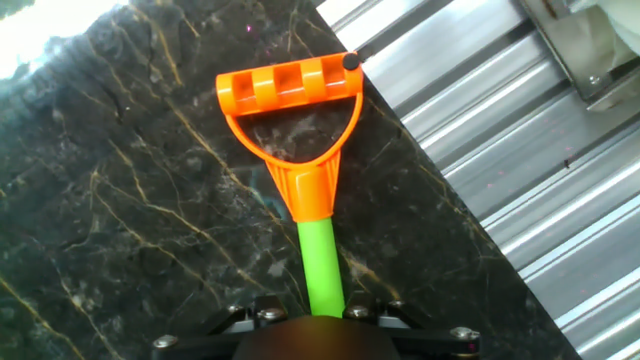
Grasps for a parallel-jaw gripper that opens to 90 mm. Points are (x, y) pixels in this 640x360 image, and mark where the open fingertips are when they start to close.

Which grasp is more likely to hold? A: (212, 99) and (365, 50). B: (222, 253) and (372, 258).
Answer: A

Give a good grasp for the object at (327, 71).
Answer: [[218, 129], [371, 126]]

